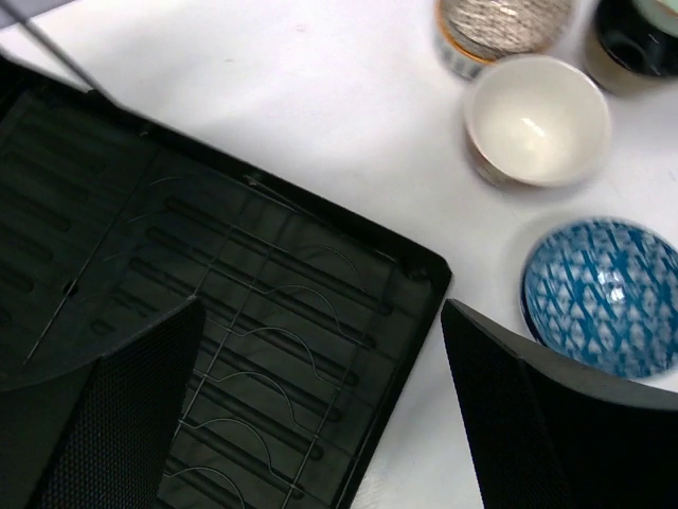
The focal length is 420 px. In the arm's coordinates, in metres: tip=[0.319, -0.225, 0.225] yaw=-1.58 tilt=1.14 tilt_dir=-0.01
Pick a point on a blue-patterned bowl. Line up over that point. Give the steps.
Blue-patterned bowl: pixel (601, 278)
Going straight down, the gripper lands at: (334, 339)
Gap right in the image ≈ 0.218 m
Gap up in the image ≈ 0.049 m
Image right, in the arm's axes = (cos(yaw), sin(yaw)) = (cos(-1.58), sin(-1.58)) = (-0.009, -1.000)
Image up, in the arm's axes = (-sin(yaw), cos(yaw)) = (1.000, -0.009)
Move = gap right · image right + gap up · image up = 0.218 · (-0.009, -1.000) + 0.049 · (1.000, -0.009) = (0.047, -0.218) m
Target = tip + move = (0.319, -0.225) + (0.047, -0.218) = (0.366, -0.443) m
Distance to move = √(0.047² + (-0.218)²) = 0.223 m
Lined up before moving (within 0.02 m)? 0.223 ≥ 0.02, so no
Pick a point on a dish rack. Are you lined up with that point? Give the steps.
Dish rack: pixel (128, 220)
Going straight down, the gripper lands at: (334, 339)
Gap right in the image ≈ -0.182 m
Gap up in the image ≈ 0.100 m
Image right, in the arm's axes = (cos(yaw), sin(yaw)) = (cos(-1.58), sin(-1.58)) = (-0.009, -1.000)
Image up, in the arm's axes = (-sin(yaw), cos(yaw)) = (1.000, -0.009)
Move = gap right · image right + gap up · image up = -0.182 · (-0.009, -1.000) + 0.100 · (1.000, -0.009) = (0.102, 0.181) m
Target = tip + move = (0.319, -0.225) + (0.102, 0.181) = (0.421, -0.044) m
Distance to move = √(0.102² + 0.181²) = 0.208 m
Lined up (within 0.02 m)? 0.208 ≥ 0.02, so no
